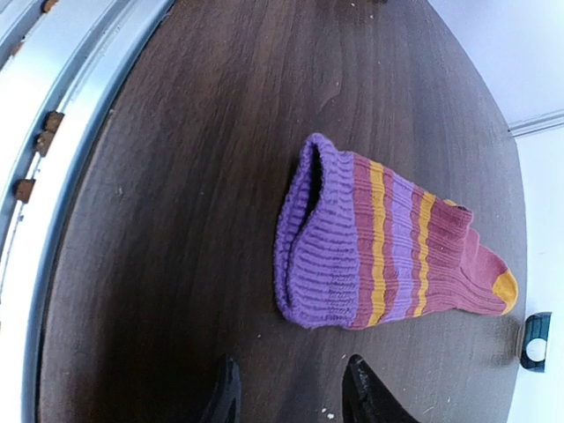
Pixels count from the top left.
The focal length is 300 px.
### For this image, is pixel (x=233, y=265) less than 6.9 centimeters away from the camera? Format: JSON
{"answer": false}

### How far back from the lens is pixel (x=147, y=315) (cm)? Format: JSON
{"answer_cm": 8.5}

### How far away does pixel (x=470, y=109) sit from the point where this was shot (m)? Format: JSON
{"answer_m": 0.319}

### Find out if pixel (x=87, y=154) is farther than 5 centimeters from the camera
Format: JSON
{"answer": true}

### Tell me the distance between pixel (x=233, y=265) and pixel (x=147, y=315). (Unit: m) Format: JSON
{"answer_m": 0.036}

